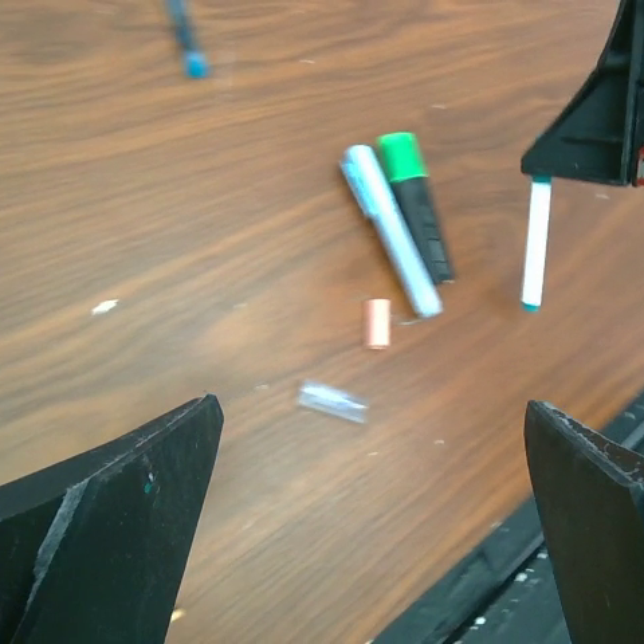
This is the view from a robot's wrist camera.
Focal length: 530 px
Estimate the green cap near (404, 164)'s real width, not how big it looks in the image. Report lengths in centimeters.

2.6cm

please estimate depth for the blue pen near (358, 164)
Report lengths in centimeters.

32.9cm

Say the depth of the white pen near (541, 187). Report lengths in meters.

0.340m

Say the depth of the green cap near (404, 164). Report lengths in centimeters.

35.0cm

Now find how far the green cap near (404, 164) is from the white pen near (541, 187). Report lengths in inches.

3.6in

